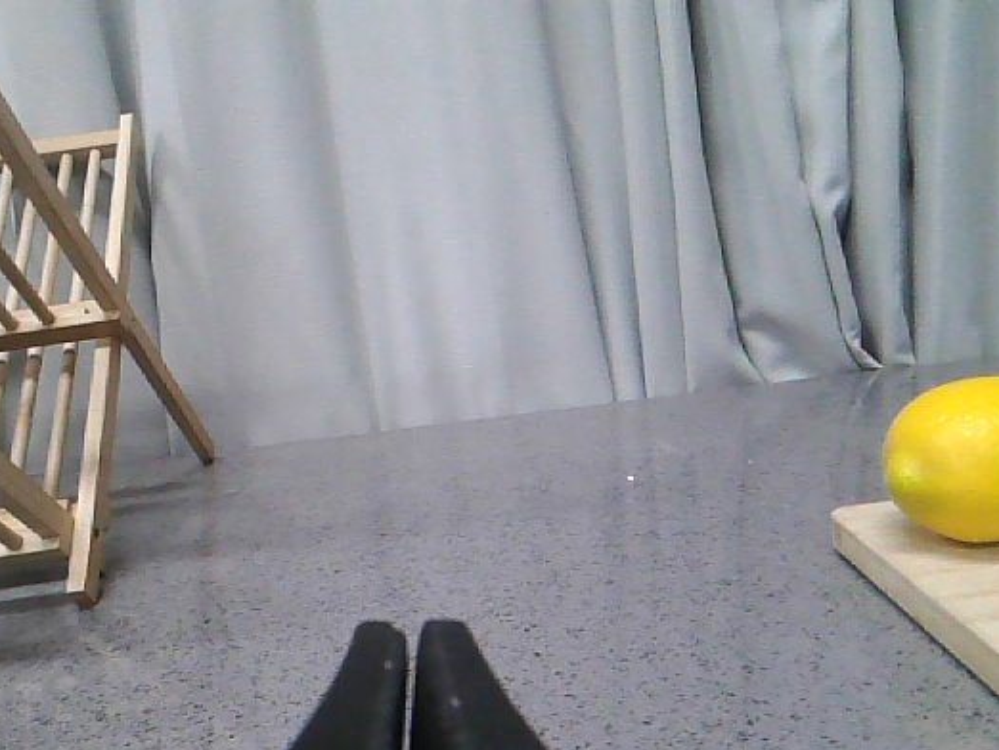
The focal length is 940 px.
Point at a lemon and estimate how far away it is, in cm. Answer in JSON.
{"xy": [954, 444], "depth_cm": 35.7}
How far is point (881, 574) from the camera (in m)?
0.385
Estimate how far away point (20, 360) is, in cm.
60.8
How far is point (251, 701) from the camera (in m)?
0.382
